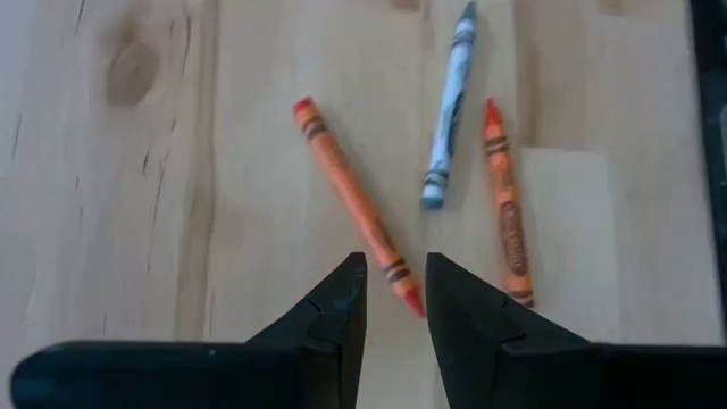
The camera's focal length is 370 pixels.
viewer distance to point (x=495, y=312) (centimetres) = 7
depth at point (x=77, y=188) (centimetres) = 13
point (x=382, y=61) range from camera (centimetres) = 15
point (x=147, y=74) depth (centimetres) = 13
distance from point (x=114, y=182) to point (x=147, y=74) (centimetres) = 4
distance camera to point (x=502, y=275) (centimetres) = 15
point (x=114, y=182) camera distance (centimetres) = 13
line length point (x=502, y=275) to point (x=382, y=61) (centimetres) = 10
